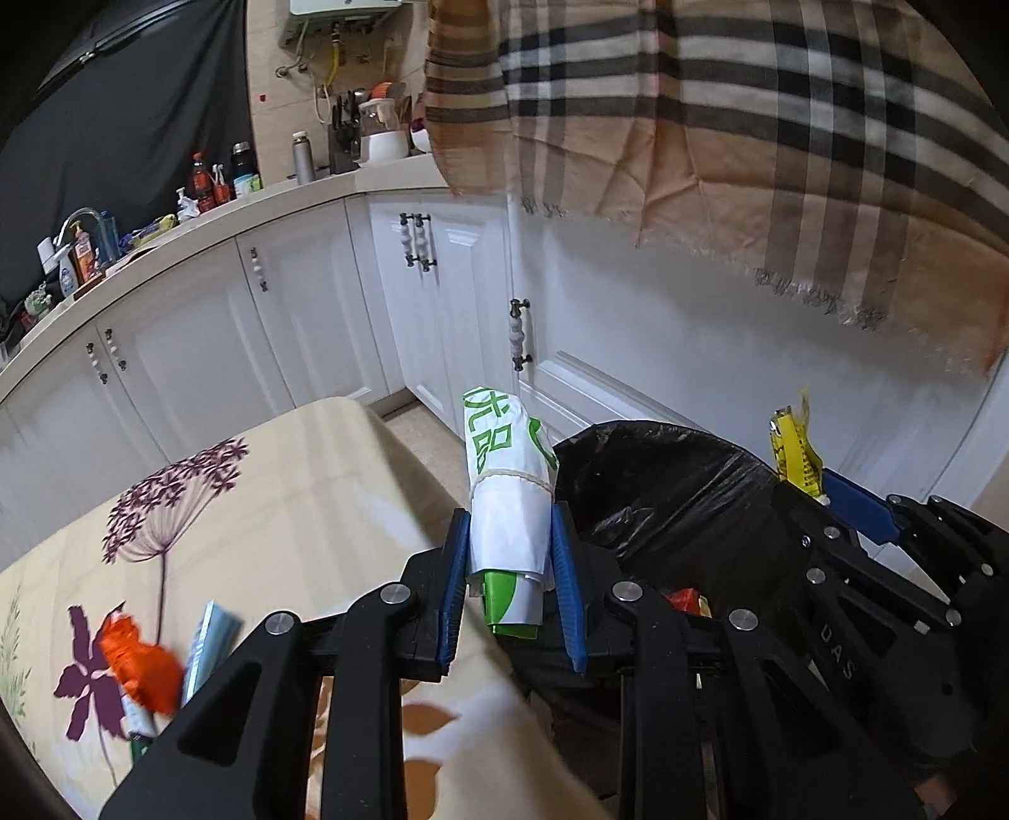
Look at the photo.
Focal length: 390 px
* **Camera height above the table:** 16.1 cm
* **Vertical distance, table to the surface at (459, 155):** 15.3 cm
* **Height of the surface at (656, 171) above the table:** 14.1 cm
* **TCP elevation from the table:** 4.8 cm
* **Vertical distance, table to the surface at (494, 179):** 11.7 cm
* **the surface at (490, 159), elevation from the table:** 14.3 cm
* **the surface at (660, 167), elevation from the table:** 14.4 cm
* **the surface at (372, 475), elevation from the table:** 0.0 cm
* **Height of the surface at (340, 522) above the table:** 0.0 cm
